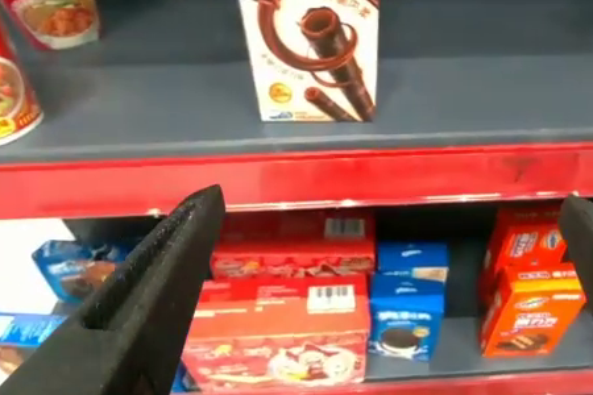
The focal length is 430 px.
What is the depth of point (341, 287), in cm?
54.5
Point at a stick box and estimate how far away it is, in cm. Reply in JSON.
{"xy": [311, 53], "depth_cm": 28.2}
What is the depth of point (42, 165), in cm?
28.0
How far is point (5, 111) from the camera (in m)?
0.291
